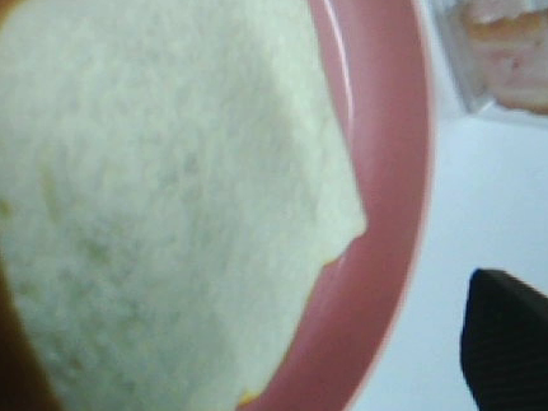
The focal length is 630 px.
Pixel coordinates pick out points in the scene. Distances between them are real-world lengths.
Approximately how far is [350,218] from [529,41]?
11.8cm

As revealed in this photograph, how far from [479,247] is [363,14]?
0.142m

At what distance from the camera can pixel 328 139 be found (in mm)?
158

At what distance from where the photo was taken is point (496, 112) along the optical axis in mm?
272

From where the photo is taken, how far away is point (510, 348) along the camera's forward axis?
0.356ft

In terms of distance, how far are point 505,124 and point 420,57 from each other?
0.117 meters

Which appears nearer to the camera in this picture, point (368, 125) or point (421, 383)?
point (368, 125)

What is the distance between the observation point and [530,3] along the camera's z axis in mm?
225

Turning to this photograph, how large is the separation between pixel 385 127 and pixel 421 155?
0.015m

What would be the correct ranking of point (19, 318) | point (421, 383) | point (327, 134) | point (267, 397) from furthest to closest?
point (421, 383)
point (267, 397)
point (327, 134)
point (19, 318)

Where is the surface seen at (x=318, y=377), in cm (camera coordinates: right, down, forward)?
(1.4, 5.4, 20.7)

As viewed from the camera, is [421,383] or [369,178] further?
[421,383]

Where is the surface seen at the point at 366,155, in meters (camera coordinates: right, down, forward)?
(0.032, -0.017, 0.217)

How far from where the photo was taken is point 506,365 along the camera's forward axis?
11.0cm

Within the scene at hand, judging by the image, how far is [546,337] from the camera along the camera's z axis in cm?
9.8

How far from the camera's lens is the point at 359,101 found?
21.3cm

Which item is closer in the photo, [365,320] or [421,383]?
[365,320]

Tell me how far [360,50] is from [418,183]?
0.049m

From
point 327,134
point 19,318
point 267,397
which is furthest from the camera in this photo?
point 267,397

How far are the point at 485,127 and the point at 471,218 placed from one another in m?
0.042

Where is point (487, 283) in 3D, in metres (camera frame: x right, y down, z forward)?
(0.037, 0.013, 0.115)

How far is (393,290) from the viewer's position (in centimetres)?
21.0

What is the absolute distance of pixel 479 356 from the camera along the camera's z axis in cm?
11.9
